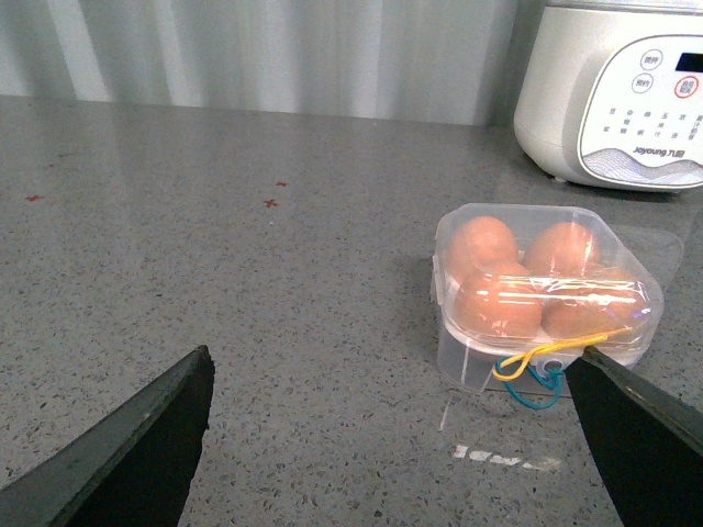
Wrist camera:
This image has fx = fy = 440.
Depth reading at pixel <442, 165> in cm? Reply in plain English.

About 52.5 cm from the camera.

I want to know how far pixel <623, 453> is from the camera. [cm] Reply in plain English.

The depth is 8.4 cm.

Estimate the distance from the camera to pixel <291, 463>. [cm] Reply in plain English.

Roughly 18.5 cm from the viewpoint.

